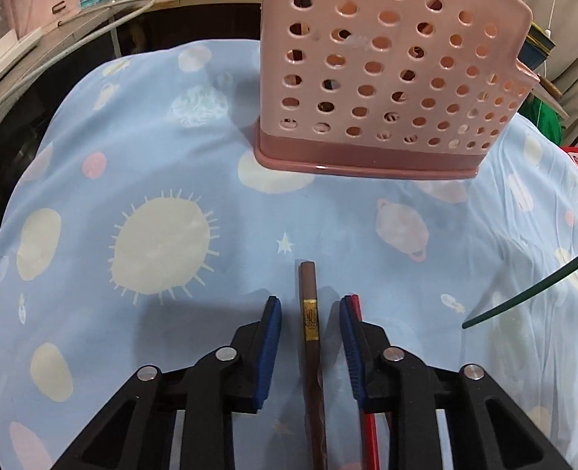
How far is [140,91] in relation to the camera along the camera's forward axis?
0.578 ft

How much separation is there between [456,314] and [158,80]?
0.916ft

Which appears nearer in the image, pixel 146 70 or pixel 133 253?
pixel 133 253

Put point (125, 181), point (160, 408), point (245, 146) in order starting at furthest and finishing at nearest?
point (245, 146) → point (125, 181) → point (160, 408)

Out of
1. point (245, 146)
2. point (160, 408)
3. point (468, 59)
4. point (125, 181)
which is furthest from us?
point (245, 146)

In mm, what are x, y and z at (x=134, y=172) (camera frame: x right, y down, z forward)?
(-103, -40, 153)

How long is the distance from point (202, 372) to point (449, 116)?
17.6cm

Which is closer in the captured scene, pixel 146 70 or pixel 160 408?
pixel 160 408

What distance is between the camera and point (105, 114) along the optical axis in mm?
166

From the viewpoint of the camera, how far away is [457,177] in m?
0.178

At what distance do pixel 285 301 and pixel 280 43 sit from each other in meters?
0.123

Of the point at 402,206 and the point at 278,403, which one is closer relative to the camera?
the point at 278,403

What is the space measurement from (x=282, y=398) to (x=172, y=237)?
9.8 cm

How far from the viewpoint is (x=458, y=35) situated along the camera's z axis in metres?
0.083

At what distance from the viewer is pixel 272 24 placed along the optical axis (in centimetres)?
9.2

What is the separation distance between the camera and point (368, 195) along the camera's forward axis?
0.525ft

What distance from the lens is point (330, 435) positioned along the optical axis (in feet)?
0.324

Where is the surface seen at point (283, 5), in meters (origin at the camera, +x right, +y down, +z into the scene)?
(-0.005, -0.098, 0.083)

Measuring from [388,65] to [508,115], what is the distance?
0.360 feet

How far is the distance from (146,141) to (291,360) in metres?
0.170

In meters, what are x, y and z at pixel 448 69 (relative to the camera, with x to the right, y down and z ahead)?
(0.081, -0.087, 0.102)

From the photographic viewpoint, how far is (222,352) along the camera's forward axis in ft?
0.260

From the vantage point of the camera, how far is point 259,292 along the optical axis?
128 mm
